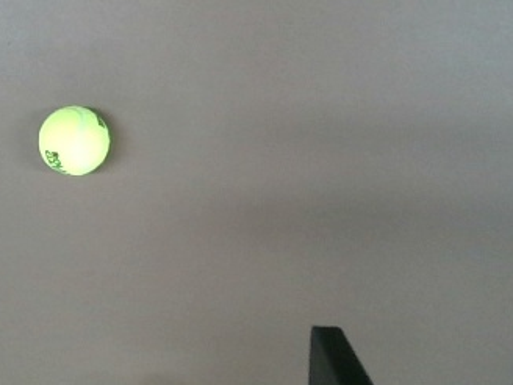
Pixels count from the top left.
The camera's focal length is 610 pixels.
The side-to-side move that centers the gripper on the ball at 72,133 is 8 cm to the left.
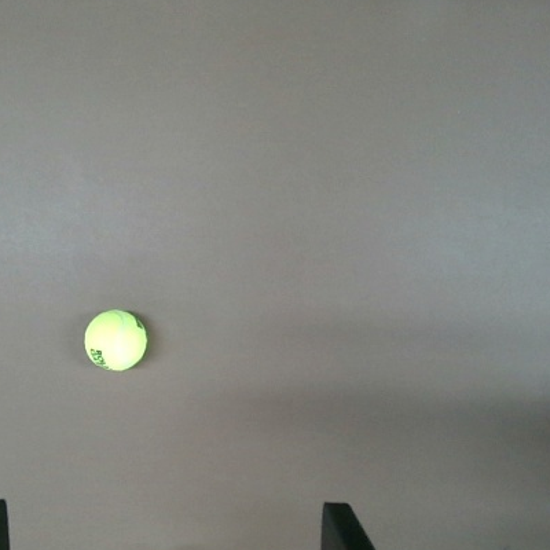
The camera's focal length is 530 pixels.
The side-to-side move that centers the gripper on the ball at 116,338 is 8 cm to the left.
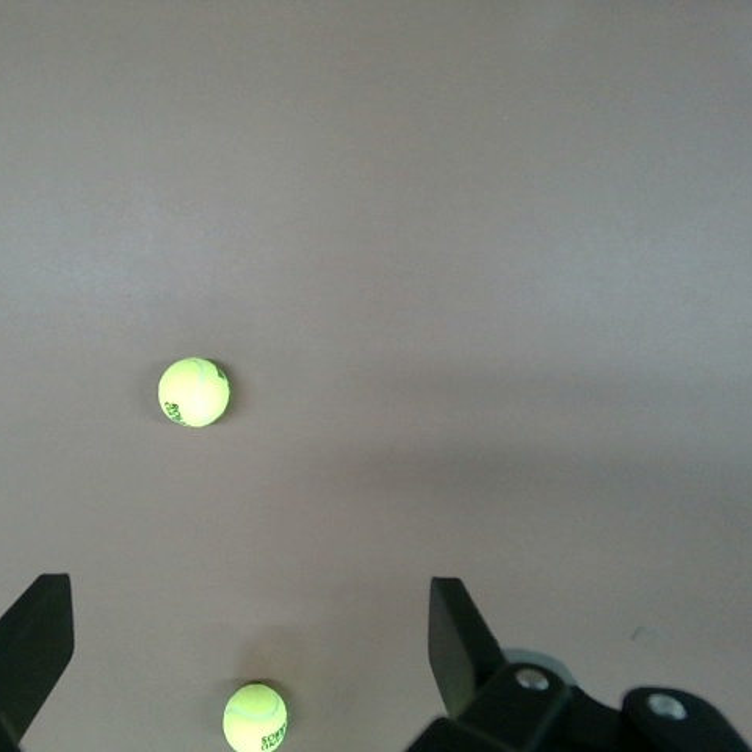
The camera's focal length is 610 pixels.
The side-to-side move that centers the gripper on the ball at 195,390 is 8 cm to the left.
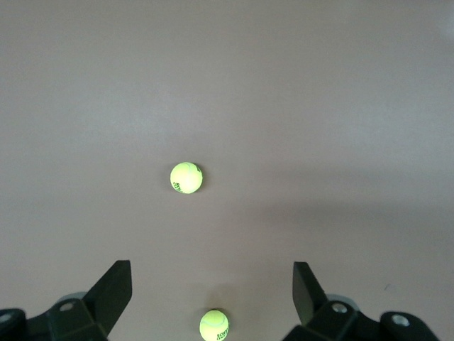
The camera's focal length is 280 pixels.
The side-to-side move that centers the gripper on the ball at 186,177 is 8 cm to the left.
